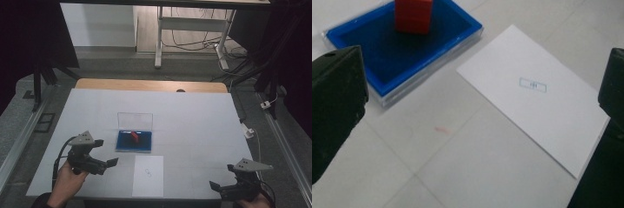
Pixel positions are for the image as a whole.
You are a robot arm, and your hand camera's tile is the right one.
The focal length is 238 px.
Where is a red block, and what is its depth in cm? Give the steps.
Location: (412, 11)
Edge pixels: (395, 10), (431, 13)
Size in the image = √((431 − 395)² + (13 − 10)²) = 36 px
True size ≈ 3.2 cm
Distance from the camera = focal length × true size ÷ size in the image = 238 × 3.2 ÷ 36 = 21.2 cm
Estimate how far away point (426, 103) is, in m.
0.21
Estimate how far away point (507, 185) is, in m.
0.19
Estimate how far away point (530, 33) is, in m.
0.30
